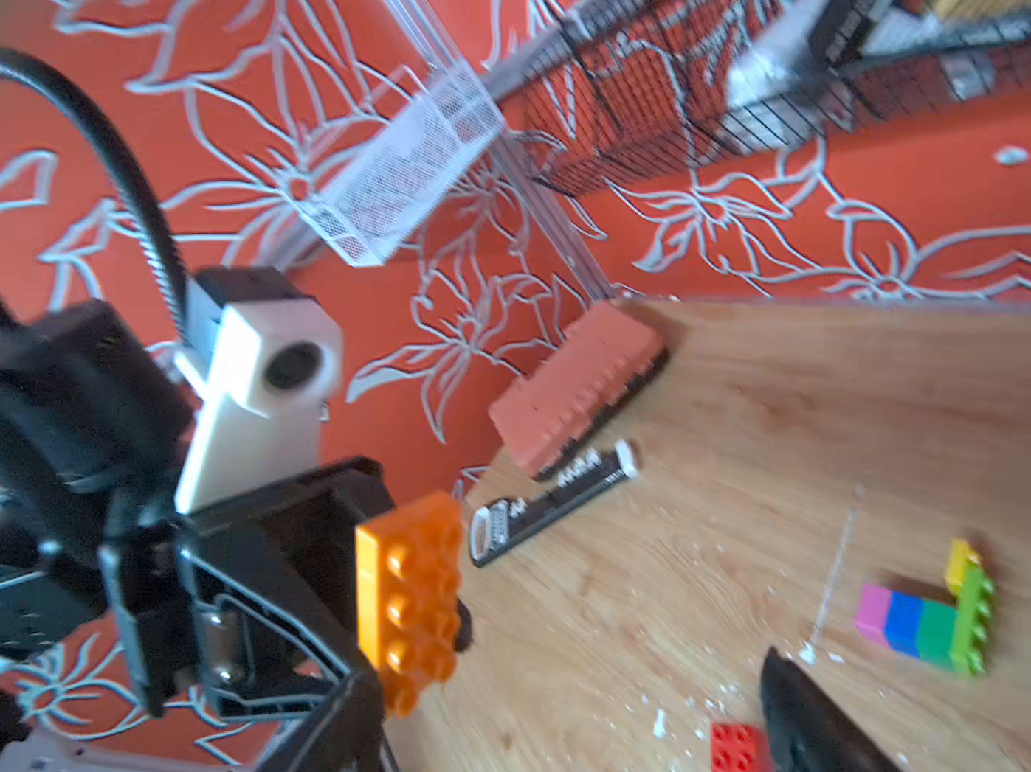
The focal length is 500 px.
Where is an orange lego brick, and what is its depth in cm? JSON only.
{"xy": [407, 543], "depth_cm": 13.4}
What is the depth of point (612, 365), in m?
0.713
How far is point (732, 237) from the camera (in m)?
0.680
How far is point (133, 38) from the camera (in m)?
0.541
